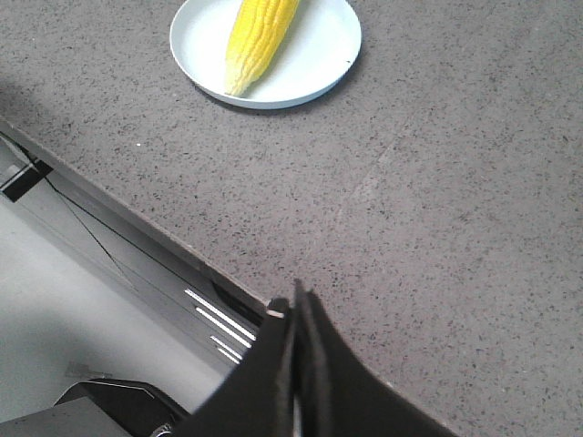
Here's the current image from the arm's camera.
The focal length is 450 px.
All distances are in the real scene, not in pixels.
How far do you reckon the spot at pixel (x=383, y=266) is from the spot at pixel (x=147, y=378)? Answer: about 35.1 inches
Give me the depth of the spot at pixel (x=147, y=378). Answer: about 41.4 inches
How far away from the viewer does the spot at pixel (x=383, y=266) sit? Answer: about 13.3 inches
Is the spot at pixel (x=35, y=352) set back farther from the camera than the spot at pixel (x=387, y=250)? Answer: yes
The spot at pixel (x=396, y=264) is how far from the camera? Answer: about 13.3 inches
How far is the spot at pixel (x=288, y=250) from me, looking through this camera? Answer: about 13.5 inches
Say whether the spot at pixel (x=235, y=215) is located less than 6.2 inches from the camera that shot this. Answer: no
